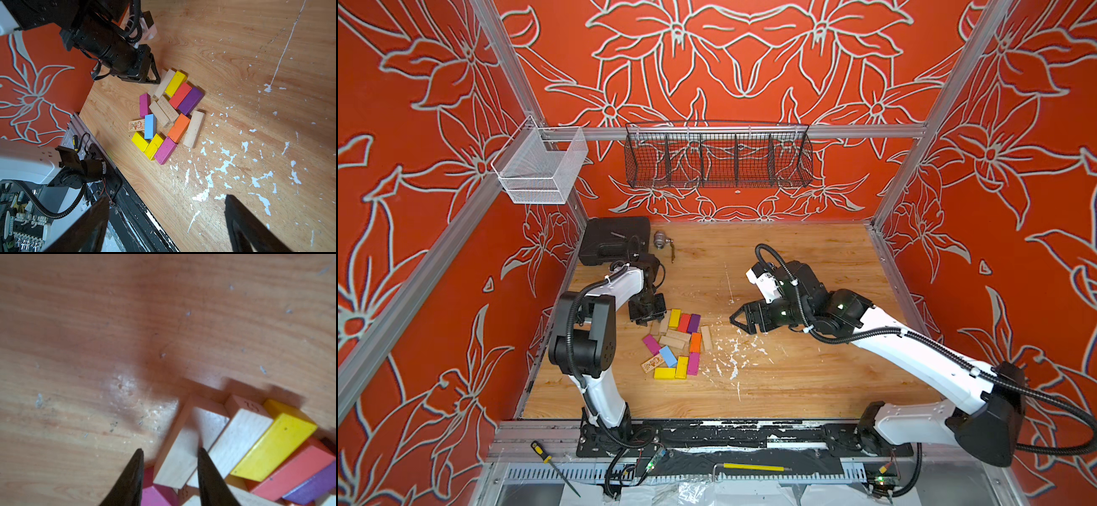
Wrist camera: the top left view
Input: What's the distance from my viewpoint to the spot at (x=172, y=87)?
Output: about 14.0 inches
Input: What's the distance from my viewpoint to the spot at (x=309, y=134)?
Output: about 8.7 inches
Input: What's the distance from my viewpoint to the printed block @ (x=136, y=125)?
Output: about 15.5 inches
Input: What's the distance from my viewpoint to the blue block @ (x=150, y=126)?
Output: about 14.5 inches
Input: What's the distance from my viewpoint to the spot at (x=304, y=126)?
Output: about 8.9 inches
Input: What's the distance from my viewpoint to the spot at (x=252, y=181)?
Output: about 9.9 inches
